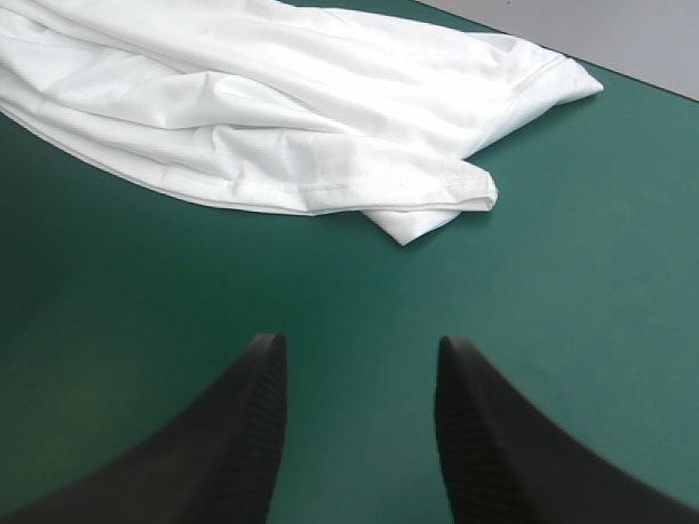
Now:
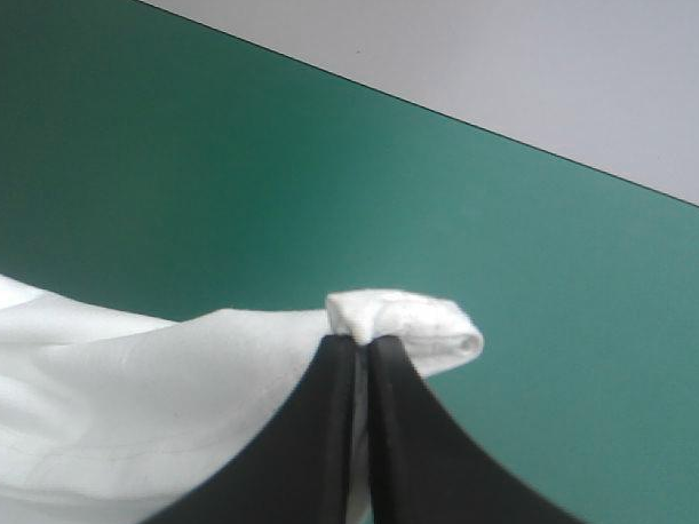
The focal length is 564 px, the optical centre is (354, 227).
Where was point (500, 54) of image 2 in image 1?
out of view
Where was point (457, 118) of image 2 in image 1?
[642, 76]
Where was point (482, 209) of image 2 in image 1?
[669, 186]
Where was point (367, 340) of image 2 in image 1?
moved
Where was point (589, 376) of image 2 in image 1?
out of view
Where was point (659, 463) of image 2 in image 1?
out of view
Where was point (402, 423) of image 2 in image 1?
on the gripper
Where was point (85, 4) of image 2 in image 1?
out of view
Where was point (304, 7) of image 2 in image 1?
out of view
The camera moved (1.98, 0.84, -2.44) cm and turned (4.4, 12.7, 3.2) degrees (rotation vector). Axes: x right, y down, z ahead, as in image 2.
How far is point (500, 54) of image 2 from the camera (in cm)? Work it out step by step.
Match in image 1: out of view, so can't triangulate
Depth: about 54.7 cm
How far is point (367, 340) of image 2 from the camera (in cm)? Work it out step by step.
Match in image 1: it moved, so can't triangulate
Depth: about 11.5 cm
